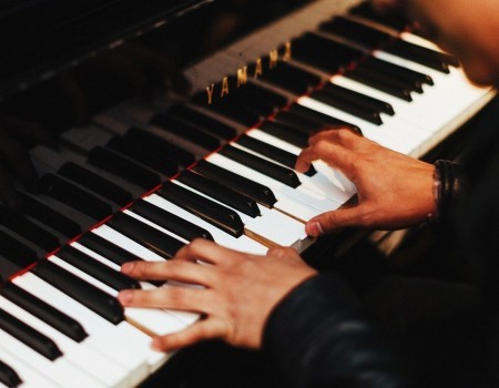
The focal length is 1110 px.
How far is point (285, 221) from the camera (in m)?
1.000
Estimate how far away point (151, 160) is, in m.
1.008
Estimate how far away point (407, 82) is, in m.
1.195
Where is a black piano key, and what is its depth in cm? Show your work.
Location: (80, 291)
Edge pixels: (37, 265), (123, 317)
Span in pixels = √((123 − 37)² + (317 − 265)²) = 100 px
Physical span ≈ 8.3 cm
Depth = focal length × physical span / span in pixels = 1110 × 8.3 / 100 = 92.1 cm
